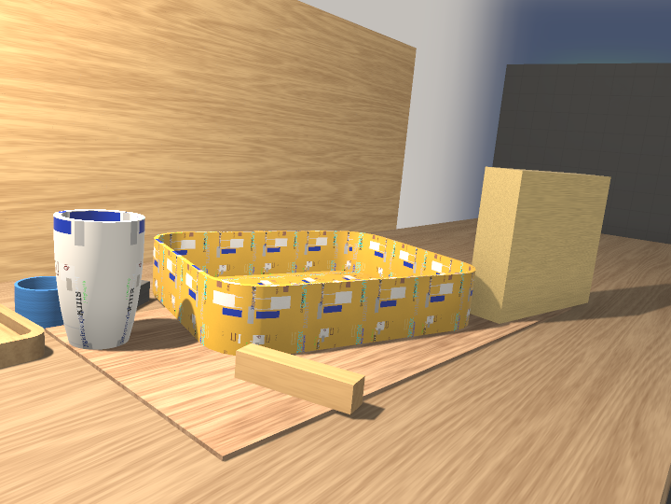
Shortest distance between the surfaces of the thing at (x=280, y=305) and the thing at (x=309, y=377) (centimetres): 2 centimeters
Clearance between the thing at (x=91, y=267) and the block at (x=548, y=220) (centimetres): 30 centimeters
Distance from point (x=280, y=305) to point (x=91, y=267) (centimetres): 12 centimeters
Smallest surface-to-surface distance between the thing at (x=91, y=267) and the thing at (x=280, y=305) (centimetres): 4 centimeters
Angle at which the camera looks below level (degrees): 11 degrees
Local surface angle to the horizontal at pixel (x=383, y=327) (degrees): 90 degrees
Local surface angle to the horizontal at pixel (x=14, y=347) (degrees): 90 degrees
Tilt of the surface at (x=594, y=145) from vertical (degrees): 0 degrees
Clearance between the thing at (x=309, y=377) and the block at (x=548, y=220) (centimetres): 23 centimeters
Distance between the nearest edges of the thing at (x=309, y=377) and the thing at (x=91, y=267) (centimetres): 9 centimeters
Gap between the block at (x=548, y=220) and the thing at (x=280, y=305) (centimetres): 1 centimeter
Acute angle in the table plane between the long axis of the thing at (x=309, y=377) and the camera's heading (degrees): 64 degrees
